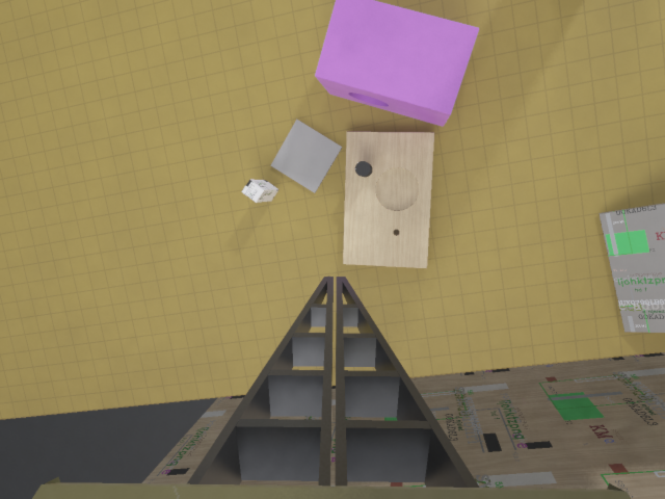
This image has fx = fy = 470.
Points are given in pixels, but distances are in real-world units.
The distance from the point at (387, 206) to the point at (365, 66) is 14.3 centimeters.
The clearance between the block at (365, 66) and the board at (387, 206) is 0.9 centimeters.
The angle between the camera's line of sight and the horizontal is 78 deg.
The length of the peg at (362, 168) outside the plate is 3.3 centimeters.
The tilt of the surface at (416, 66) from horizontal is 0 deg.
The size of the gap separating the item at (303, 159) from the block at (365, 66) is 3.9 centimeters.
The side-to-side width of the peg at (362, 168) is 1.5 centimeters.
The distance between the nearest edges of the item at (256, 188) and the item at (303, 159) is 1.6 centimeters.
